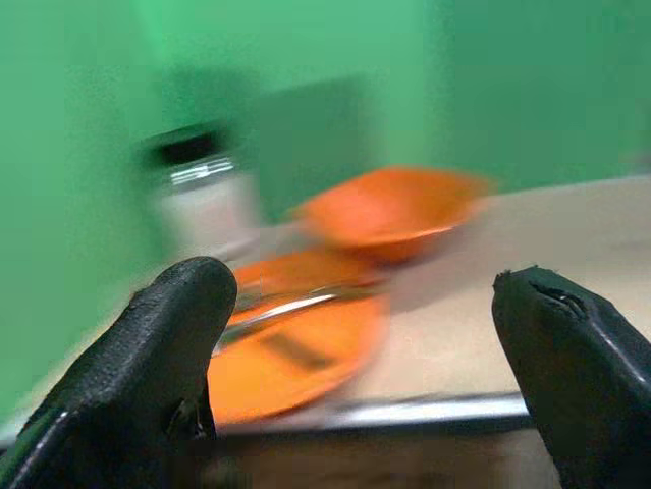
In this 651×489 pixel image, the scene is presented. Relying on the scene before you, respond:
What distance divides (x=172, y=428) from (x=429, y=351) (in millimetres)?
259

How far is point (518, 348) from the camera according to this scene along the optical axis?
87mm

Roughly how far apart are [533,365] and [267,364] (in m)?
0.26

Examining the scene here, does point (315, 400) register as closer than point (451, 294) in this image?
Yes

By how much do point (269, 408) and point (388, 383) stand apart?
0.08m

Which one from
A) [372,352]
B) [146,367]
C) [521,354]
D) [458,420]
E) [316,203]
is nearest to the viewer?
[146,367]

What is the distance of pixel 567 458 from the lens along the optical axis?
71 mm

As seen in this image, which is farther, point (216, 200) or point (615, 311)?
point (216, 200)

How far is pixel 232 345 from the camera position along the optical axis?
1.164 ft

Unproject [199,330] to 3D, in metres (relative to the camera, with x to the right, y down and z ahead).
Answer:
(-0.025, 0.017, 0.081)

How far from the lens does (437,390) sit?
27.1 centimetres

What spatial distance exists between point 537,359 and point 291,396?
0.22 m

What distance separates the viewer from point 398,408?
26.6cm

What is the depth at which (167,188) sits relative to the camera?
19.62 inches

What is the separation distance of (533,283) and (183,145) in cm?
44.8

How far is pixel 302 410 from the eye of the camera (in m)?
0.28

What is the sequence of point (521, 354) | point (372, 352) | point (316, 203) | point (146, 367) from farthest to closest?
point (316, 203) > point (372, 352) > point (521, 354) > point (146, 367)

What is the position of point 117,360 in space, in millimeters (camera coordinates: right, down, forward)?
(-31, 17, 61)

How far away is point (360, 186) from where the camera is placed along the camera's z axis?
1.748 ft

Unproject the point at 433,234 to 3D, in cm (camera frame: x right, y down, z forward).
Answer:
(10.1, -0.9, 38.3)

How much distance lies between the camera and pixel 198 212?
50.0 centimetres

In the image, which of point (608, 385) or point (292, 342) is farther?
point (292, 342)

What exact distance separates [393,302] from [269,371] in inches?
4.91
